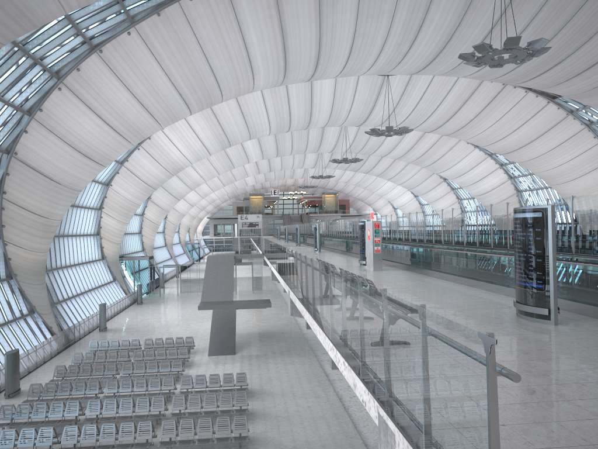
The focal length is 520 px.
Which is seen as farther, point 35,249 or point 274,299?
point 274,299

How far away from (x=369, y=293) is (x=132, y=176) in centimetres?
4328

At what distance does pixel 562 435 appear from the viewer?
12.8 ft

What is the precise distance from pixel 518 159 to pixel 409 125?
1222 cm

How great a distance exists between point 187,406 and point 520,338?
1419 cm

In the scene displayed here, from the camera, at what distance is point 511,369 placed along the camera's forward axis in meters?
5.73

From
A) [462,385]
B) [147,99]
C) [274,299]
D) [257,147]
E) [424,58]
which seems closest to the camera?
[462,385]

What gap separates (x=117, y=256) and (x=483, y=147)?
128 feet

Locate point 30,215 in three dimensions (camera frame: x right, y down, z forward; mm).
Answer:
(-14720, -497, 28409)

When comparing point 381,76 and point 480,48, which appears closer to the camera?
point 480,48

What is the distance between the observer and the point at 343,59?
3111cm

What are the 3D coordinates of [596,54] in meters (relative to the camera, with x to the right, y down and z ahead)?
(17.62, -10.08, 30.67)

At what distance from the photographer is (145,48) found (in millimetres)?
25242

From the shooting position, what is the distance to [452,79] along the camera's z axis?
145 feet

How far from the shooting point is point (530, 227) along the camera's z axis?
8444 millimetres

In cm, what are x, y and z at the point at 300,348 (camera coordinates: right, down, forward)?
(8, 680, 2853)

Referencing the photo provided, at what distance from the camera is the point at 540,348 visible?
6.63 m

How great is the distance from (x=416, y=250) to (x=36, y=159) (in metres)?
20.2

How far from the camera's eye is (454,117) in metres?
49.0

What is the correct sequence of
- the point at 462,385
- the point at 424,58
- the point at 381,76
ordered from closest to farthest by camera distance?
the point at 462,385 < the point at 424,58 < the point at 381,76

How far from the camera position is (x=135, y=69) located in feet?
85.3

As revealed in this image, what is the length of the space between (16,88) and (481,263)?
2053cm

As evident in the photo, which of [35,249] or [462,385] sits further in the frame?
[35,249]
